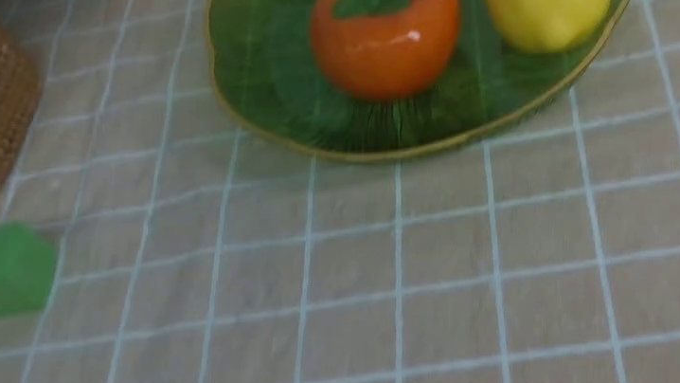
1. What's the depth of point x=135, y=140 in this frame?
53.4 cm
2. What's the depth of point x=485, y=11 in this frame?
50.0 cm
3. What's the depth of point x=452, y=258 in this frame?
41.5 cm
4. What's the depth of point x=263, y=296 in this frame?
43.8 cm
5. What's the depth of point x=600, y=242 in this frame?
39.4 cm
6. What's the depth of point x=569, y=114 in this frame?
44.0 cm
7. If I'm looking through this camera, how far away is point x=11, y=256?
46.1 cm
